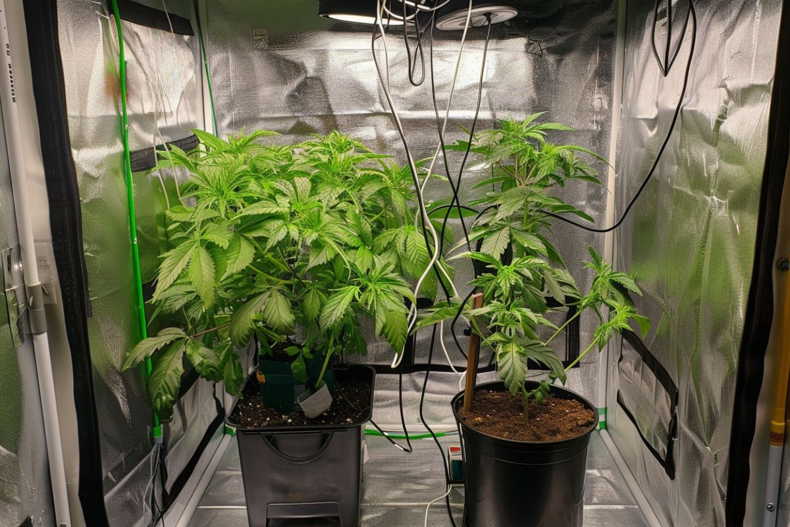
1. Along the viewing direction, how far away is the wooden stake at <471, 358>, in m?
1.76 meters
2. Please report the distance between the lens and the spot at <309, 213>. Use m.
1.57 meters
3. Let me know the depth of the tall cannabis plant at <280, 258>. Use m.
1.65 meters
